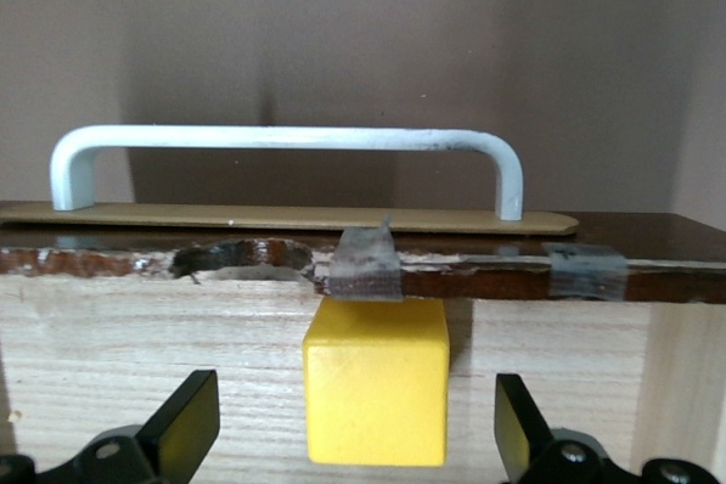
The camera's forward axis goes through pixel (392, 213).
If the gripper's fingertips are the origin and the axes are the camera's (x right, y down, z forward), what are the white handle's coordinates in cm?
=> (-10.2, -8.1, 0.1)
